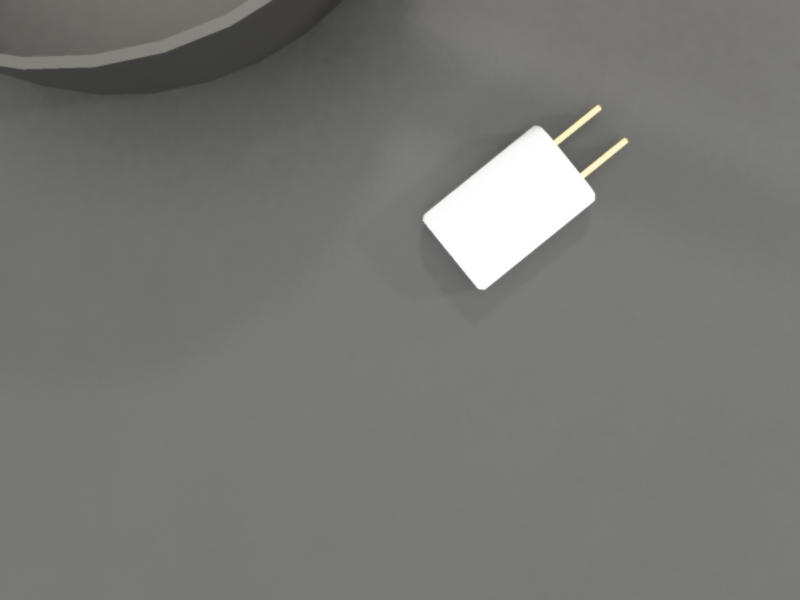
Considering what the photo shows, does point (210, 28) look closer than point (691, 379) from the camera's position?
Yes

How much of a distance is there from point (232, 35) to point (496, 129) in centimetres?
12.0

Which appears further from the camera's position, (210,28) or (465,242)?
(465,242)

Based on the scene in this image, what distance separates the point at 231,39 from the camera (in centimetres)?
47.6

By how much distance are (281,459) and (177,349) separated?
0.153 feet

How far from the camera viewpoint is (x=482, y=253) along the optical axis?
54.6cm

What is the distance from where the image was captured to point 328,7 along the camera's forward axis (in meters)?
0.55

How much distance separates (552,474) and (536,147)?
0.333 feet

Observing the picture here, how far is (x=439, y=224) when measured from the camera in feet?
1.79

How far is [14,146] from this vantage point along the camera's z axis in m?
0.56

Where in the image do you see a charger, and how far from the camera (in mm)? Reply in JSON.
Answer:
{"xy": [512, 204], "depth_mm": 546}

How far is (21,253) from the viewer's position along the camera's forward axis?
1.852 feet

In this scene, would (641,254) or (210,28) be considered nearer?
(210,28)

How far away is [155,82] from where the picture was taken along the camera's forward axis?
0.53m

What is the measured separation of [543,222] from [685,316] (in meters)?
0.06

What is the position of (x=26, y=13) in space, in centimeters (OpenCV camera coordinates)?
(-11.3, -8.7, 55.8)

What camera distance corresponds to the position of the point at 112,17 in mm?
558

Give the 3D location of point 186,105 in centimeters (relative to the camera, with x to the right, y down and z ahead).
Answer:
(-6.5, -6.0, 56.3)
